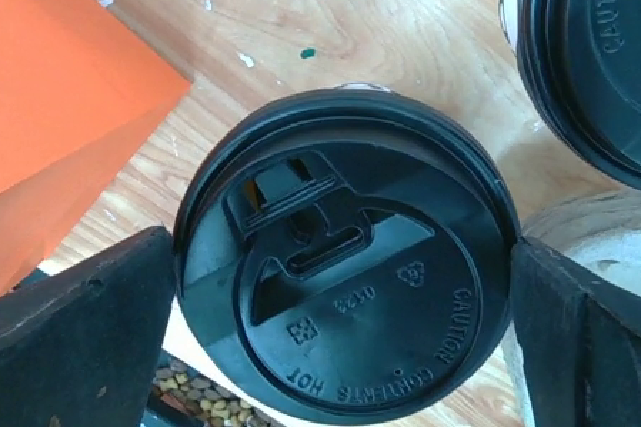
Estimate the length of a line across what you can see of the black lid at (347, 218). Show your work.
Real span ~ 8.3 cm
Edges: (324, 421), (363, 90)
Span in pixels = sqrt((363 - 324)**2 + (421 - 90)**2) = 333 px
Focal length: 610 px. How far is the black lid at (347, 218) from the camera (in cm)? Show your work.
Distance = focal length * real span / span in pixels = 610 * 8.3 / 333 = 15.2 cm
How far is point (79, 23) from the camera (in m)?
0.217
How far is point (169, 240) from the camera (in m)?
0.144
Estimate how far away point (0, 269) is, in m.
0.199
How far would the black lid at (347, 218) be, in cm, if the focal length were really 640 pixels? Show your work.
Distance = focal length * real span / span in pixels = 640 * 8.3 / 333 = 16.0 cm
